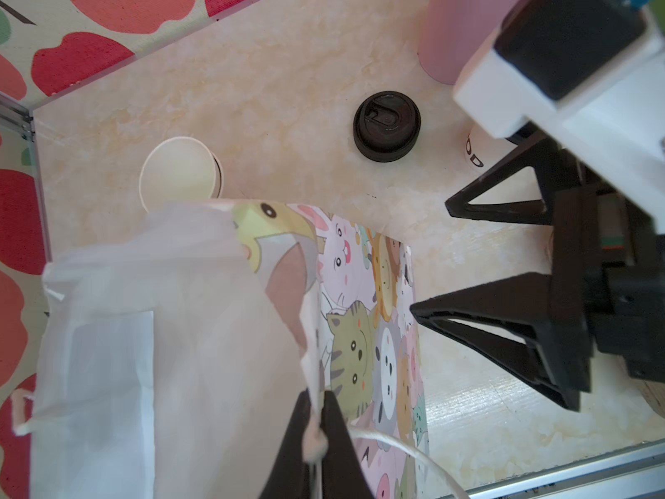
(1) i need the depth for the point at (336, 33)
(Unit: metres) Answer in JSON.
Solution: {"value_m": 0.422}
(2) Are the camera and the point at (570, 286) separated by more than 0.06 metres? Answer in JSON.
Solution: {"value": true}
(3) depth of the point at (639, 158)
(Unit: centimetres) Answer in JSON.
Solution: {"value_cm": 10.0}
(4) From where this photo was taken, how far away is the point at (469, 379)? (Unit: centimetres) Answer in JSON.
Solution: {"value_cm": 35.0}
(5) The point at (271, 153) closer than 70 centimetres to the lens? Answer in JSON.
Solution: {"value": true}
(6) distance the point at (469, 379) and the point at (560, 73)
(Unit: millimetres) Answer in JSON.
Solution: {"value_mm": 339}
